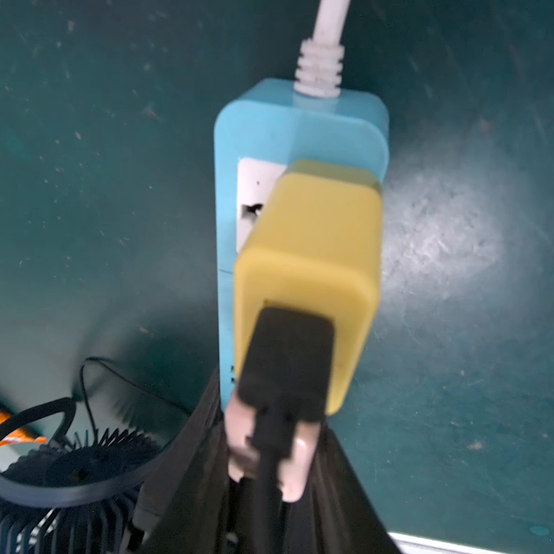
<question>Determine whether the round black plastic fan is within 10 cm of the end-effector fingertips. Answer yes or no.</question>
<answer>no</answer>
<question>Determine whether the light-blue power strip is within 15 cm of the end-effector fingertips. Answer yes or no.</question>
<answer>yes</answer>
